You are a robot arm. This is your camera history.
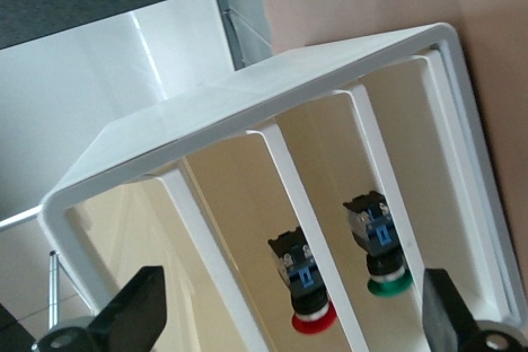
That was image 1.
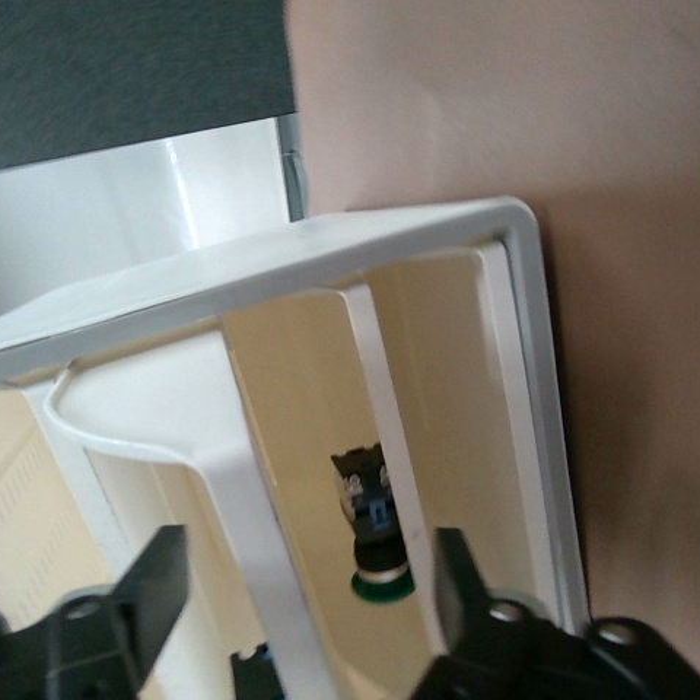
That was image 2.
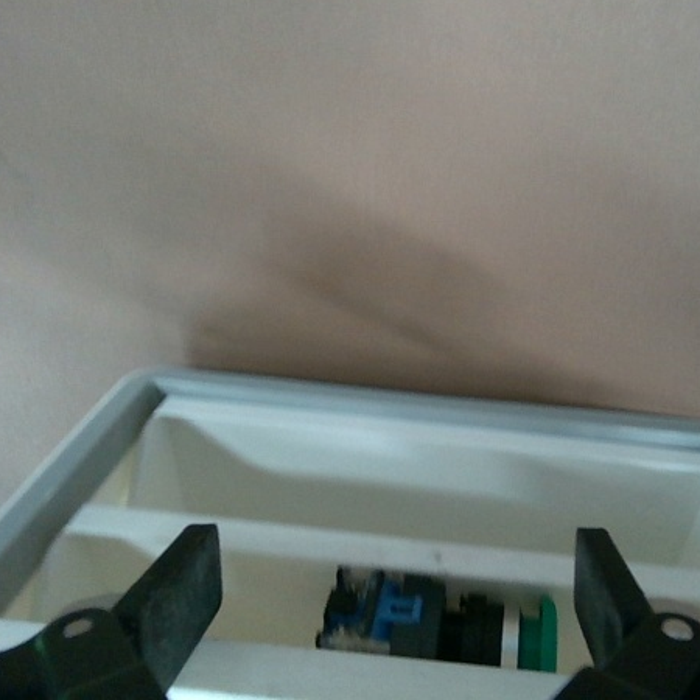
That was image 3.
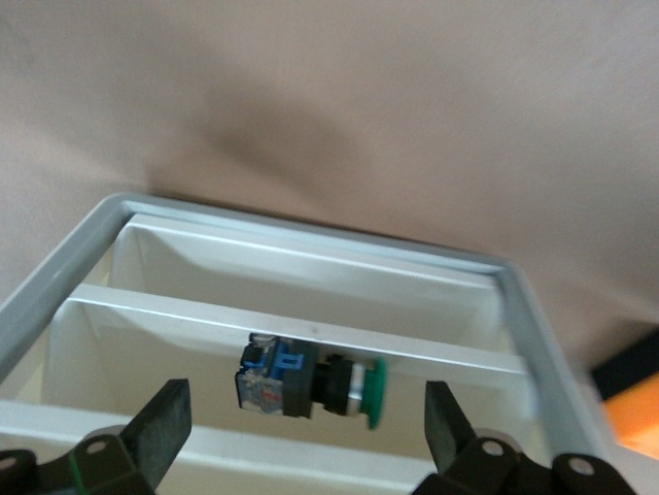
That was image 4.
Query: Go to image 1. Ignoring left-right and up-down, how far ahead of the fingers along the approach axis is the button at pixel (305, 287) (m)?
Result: 0.175m
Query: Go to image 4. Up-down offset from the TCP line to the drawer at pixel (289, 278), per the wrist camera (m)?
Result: up 0.033m
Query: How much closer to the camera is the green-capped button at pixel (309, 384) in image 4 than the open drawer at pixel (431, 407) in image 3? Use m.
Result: 0.065m
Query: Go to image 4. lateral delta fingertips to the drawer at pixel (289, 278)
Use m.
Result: left 0.020m
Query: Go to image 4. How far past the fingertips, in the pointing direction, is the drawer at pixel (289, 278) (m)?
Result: 0.119m
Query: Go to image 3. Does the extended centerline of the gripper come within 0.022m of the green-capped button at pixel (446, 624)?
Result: no
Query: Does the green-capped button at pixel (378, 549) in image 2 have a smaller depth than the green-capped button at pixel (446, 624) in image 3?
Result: no
